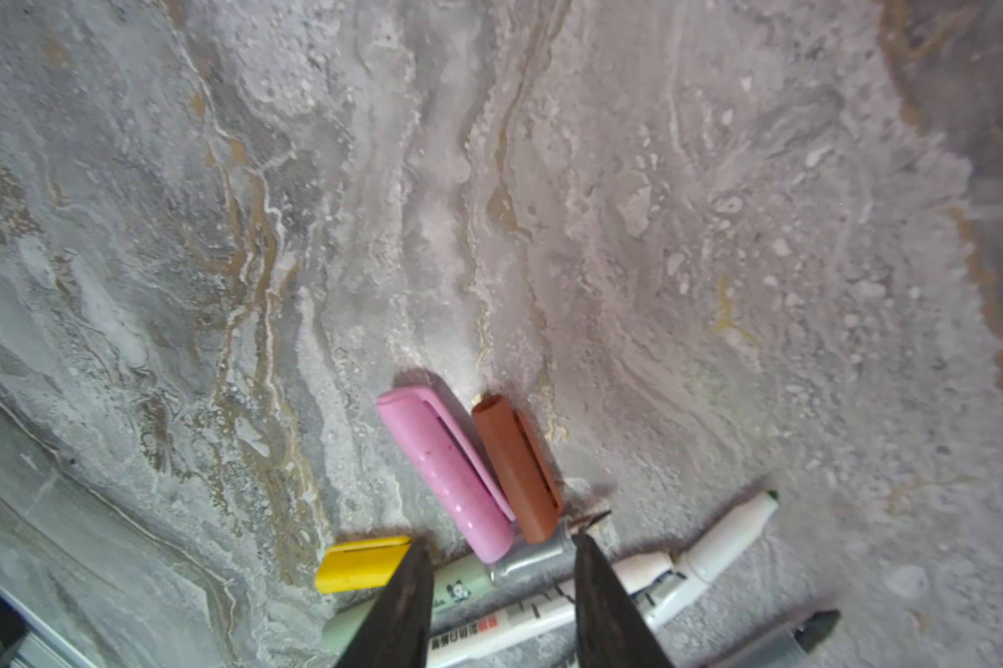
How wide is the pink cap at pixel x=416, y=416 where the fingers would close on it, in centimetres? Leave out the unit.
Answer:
1.7
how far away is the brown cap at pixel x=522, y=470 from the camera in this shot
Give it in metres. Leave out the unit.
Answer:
0.116
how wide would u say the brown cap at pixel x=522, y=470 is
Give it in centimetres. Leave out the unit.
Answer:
1.5
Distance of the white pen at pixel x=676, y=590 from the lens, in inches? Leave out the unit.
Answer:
4.6
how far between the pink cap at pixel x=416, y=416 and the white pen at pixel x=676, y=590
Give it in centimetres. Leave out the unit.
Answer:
9.0
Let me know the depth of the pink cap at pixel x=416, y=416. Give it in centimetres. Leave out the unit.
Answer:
11.5
